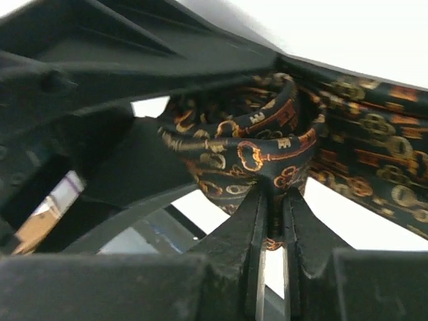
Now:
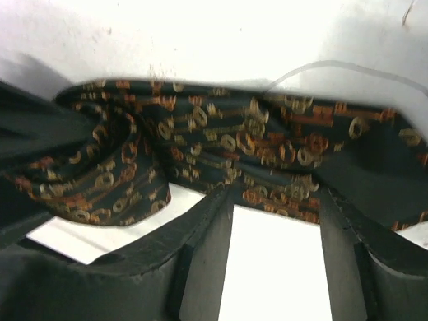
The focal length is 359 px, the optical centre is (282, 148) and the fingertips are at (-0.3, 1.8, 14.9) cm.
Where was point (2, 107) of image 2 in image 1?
[154, 21]
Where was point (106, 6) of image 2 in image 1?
out of view
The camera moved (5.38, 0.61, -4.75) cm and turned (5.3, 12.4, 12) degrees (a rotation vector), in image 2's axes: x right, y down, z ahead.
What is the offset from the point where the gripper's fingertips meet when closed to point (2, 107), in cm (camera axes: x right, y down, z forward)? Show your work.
Same point in image 1: (154, 21)
Lens distortion: too large to triangulate
Estimated depth ≈ 18.4 cm
Right of the camera ≈ -14.6 cm
Down from the camera ≈ -2.1 cm
From the fingertips = (right, down, depth) − fingertips = (-14.6, -2.1, 18.4) − (-0.3, 1.8, 14.9) = (-14.3, -3.9, 3.5) cm
Would closing now pinch that exact spot? no
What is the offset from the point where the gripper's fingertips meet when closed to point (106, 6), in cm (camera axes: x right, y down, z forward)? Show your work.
Same point in image 1: out of view, so can't triangulate
Estimated depth ≈ 16.6 cm
Right of the camera = (x − centre x) × depth / focal length = (106 − 282) × 16.6 / 359 = -8.1 cm
Down from the camera = (y − centre y) × depth / focal length = (6 − 148) × 16.6 / 359 = -6.6 cm
From the fingertips = (right, down, depth) − fingertips = (-8.1, -6.6, 16.6) − (-0.3, 1.8, 14.9) = (-7.8, -8.4, 1.7) cm
Would closing now pinch that exact spot? no
